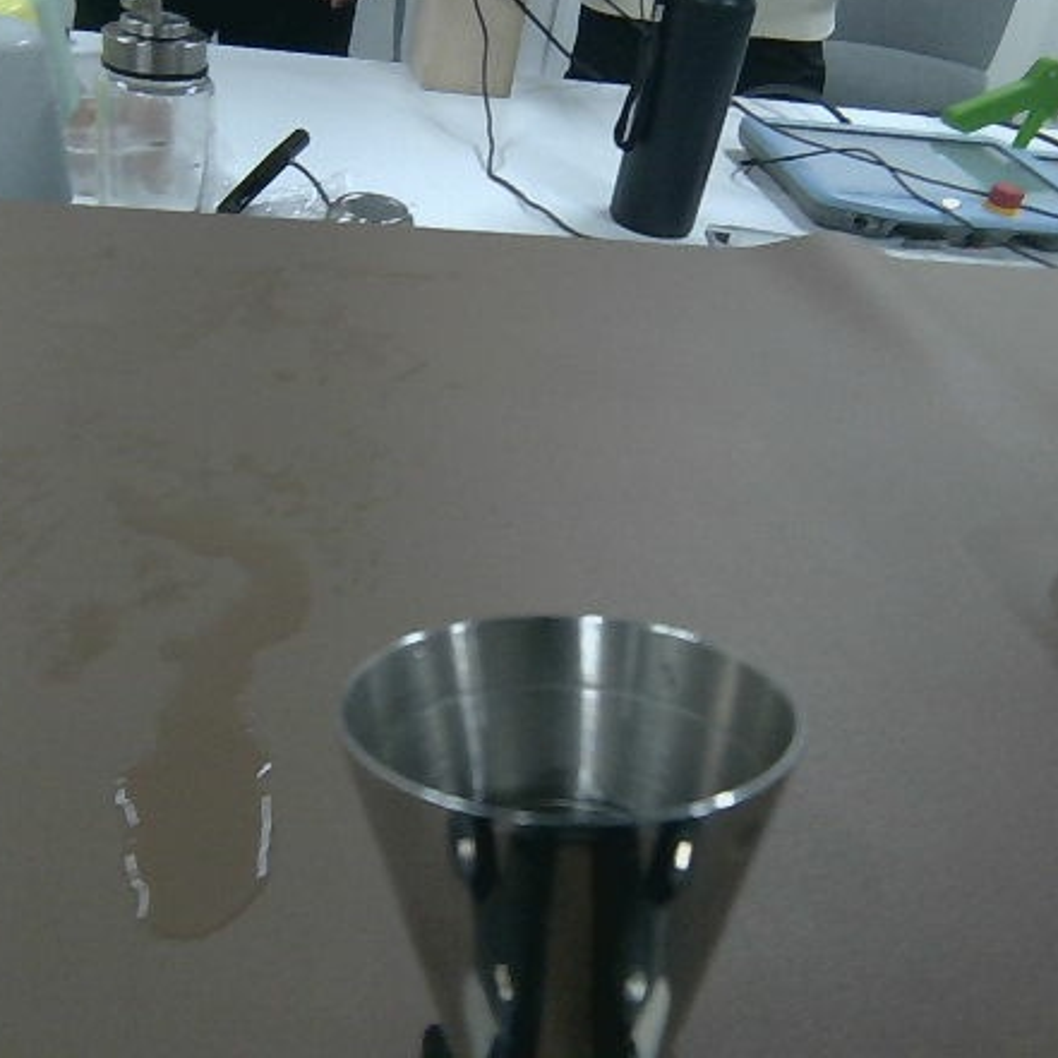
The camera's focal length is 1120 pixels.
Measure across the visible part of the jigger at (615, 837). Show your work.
Physical size ≈ 6.3 cm
Opposite edges: (377, 837), (759, 837)
Apparent size = 759 − 377 = 382 px
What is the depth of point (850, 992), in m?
0.249
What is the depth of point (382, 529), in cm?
35.8
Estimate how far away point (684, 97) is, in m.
0.828
